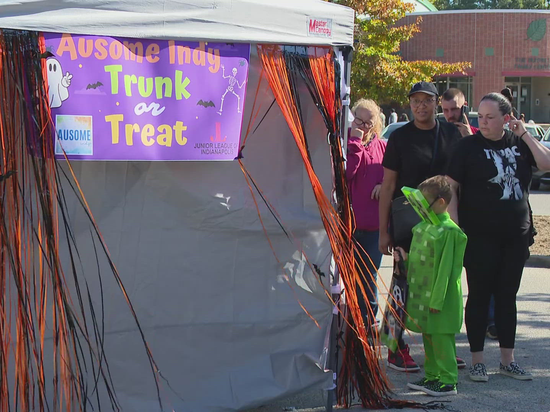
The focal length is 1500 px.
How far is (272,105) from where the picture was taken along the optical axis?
8.38 metres

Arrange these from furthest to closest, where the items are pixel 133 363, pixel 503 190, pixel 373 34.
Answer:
pixel 373 34
pixel 503 190
pixel 133 363

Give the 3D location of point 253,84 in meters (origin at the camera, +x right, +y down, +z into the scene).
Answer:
(-0.12, -0.66, 8.18)

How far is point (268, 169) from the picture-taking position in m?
8.49

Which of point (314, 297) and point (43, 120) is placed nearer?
point (43, 120)

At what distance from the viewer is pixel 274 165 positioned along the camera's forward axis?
27.9 feet

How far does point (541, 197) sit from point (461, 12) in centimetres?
4737

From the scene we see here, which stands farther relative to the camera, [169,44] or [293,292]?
[293,292]

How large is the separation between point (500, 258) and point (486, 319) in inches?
18.4

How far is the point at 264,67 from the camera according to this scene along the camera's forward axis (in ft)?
25.7

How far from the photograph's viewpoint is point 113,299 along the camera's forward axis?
25.6 feet

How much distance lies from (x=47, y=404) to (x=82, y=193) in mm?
1039

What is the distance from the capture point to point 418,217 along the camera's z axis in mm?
9366

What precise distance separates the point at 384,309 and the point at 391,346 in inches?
144

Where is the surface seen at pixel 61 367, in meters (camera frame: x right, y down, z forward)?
(-1.00, 0.76, 7.07)

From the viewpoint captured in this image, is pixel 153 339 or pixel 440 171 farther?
pixel 440 171

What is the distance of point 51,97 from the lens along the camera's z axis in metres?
6.77

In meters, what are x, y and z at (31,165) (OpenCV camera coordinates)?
(-1.13, -0.19, 6.97)

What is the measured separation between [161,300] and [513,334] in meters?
2.85

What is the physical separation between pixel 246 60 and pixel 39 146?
1.41 metres

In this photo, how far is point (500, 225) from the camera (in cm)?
929

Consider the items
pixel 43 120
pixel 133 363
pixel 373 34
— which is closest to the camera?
pixel 43 120

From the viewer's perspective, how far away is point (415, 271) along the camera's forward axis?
29.6 feet
